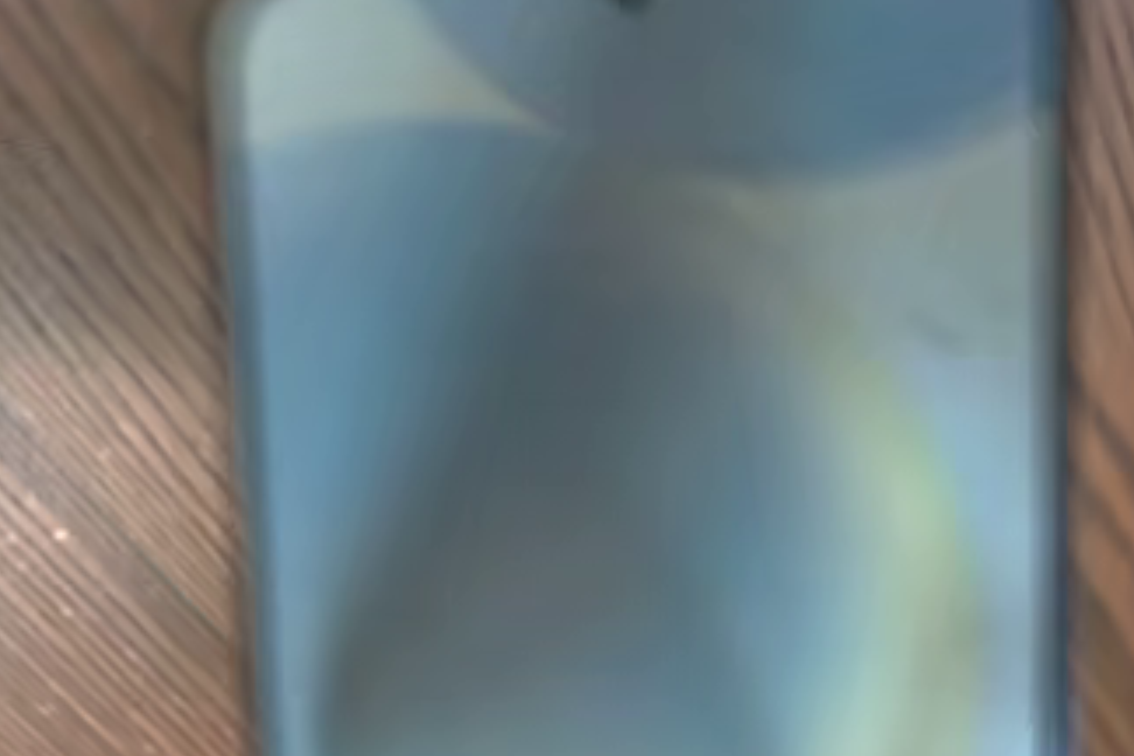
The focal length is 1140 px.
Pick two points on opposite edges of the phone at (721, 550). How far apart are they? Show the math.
True size ≈ 17.3 cm
Edge pixels: (252, 580), (1059, 529)
Size in the image = √((1059 - 252)² + (580 - 529)²) = 809 px
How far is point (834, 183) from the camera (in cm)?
19.9
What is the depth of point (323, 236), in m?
0.206
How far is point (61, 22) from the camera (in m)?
0.186
